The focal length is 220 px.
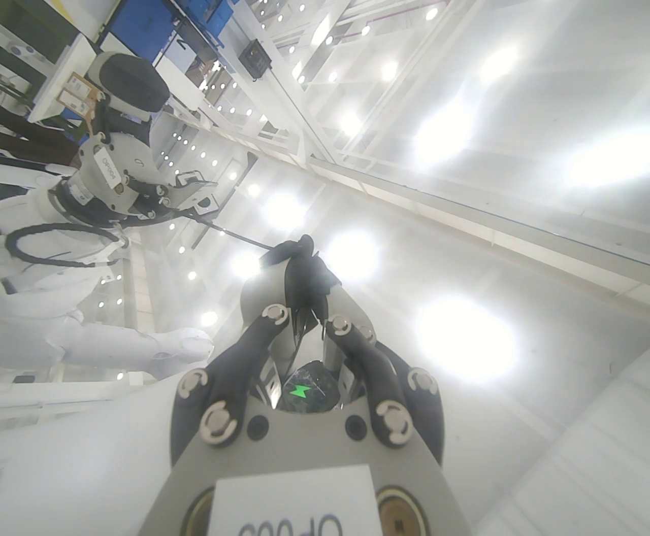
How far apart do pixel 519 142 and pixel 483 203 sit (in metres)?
0.854

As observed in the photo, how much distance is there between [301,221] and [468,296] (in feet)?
9.242

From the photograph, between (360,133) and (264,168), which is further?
(264,168)

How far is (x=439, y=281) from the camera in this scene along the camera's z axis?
246.0cm

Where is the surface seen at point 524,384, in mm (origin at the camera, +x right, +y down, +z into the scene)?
(1627, 908, 1741)

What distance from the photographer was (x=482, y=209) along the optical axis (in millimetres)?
2090

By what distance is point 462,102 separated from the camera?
2.771 m

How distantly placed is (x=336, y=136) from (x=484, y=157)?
231.8cm

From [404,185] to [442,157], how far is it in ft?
2.020

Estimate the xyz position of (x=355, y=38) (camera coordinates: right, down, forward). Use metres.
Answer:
(0.880, -4.646, 4.626)

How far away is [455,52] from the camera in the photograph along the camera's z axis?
3.043 m

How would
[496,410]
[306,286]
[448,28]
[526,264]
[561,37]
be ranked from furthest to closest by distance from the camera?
[448,28], [561,37], [526,264], [496,410], [306,286]

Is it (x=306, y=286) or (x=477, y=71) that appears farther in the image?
(x=477, y=71)

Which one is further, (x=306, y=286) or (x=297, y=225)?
(x=297, y=225)

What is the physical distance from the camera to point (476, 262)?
7.741ft

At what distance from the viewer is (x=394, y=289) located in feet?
8.929

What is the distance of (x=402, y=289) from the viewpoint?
266.5 cm

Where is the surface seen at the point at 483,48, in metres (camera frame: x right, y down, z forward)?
(2.166, -2.759, 2.867)

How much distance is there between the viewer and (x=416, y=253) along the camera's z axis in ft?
9.059

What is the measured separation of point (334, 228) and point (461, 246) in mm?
1742

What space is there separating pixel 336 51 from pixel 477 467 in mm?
6878

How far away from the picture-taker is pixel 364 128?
11.795 feet

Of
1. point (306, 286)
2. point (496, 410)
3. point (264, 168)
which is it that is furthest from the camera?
point (264, 168)
